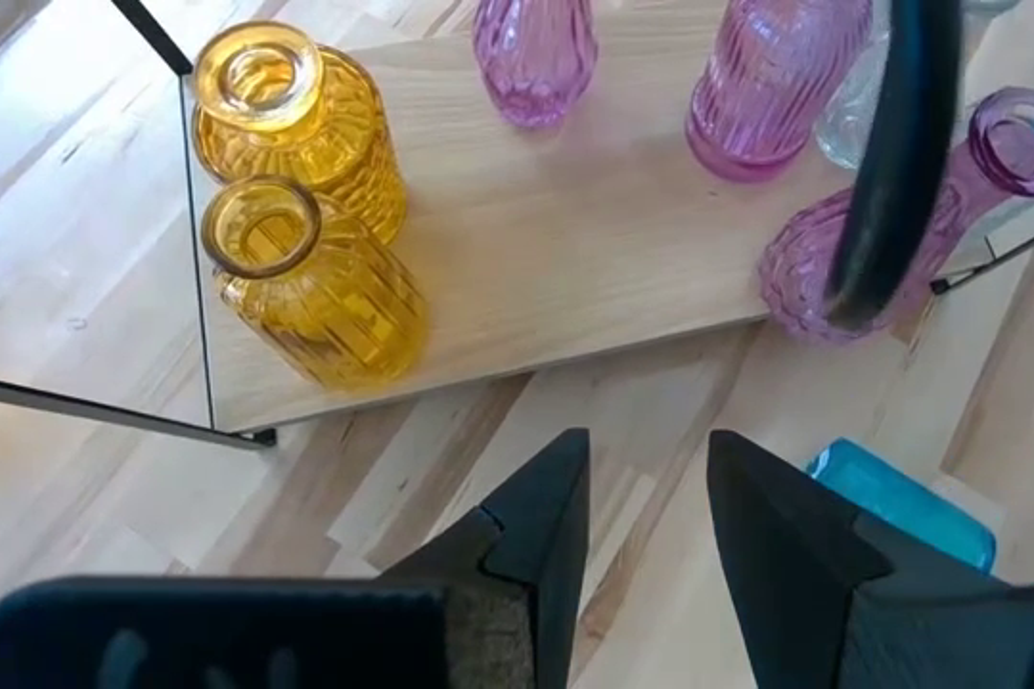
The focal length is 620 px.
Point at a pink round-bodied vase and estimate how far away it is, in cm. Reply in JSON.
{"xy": [791, 41], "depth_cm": 24.9}
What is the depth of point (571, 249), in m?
0.316
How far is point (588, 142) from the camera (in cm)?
33.3
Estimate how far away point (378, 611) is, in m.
0.034
